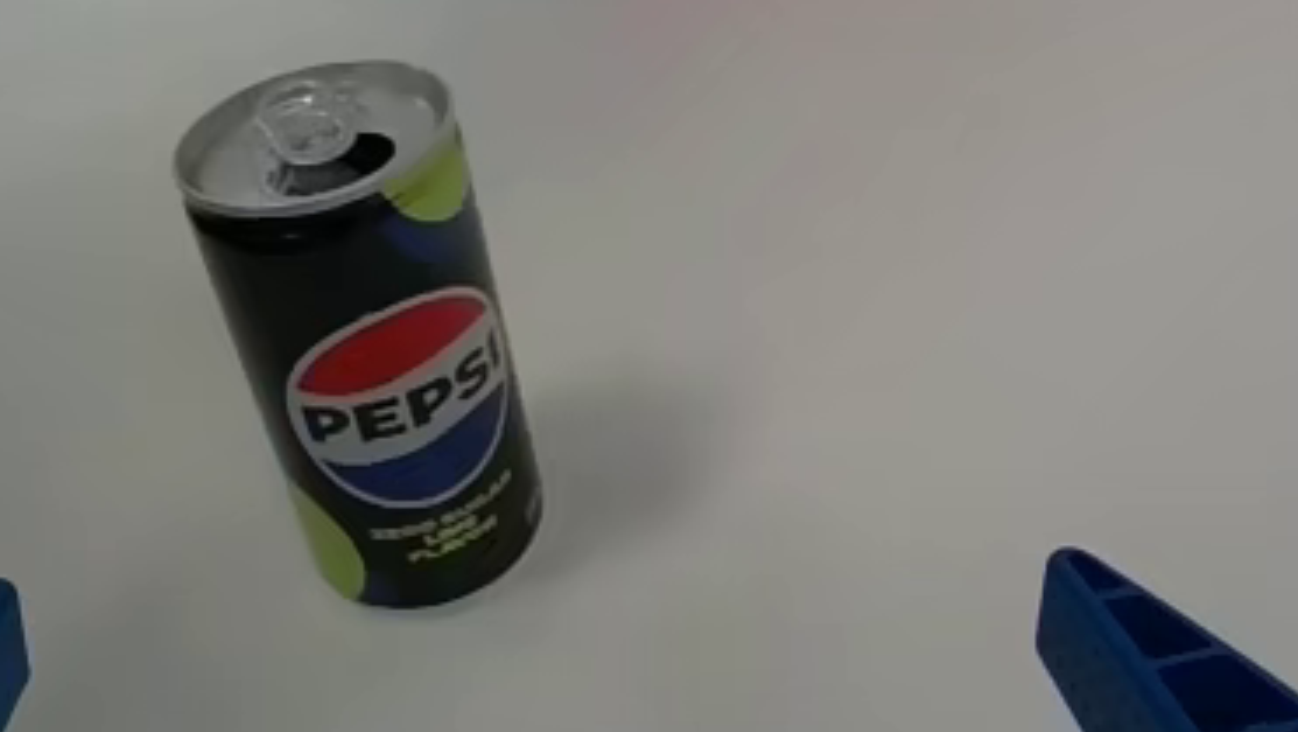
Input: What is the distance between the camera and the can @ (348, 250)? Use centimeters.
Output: The camera sees the can @ (348, 250) at a depth of 23.7 cm.
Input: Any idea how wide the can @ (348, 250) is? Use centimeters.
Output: The can @ (348, 250) measures 4.8 cm across.
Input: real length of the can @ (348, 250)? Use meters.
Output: Measured end to end, the can @ (348, 250) is approximately 0.111 m.
